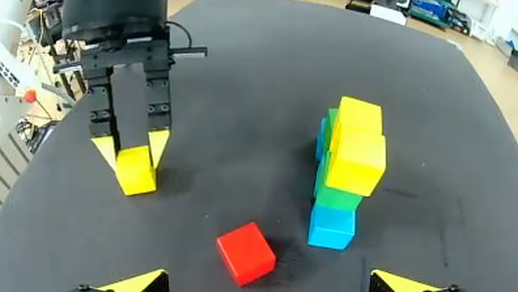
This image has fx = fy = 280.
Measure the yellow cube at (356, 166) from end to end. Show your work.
Physical span ≈ 3.9 cm
Opposite edges: (350, 191), (366, 130)
Span in the image = √((366 − 350)² + (191 − 130)²) = 63 px
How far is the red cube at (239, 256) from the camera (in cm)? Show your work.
Physical span ≈ 3.0 cm
Opposite edges: (225, 264), (266, 243)
Span in the image = √((266 − 225)² + (264 − 243)²) = 46 px
Depth = focal length × physical span / span in the image = 280 × 3.0 / 46 = 18.3 cm
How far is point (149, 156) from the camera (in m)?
0.224
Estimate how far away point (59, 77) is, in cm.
154.6
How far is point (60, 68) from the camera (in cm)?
16.7
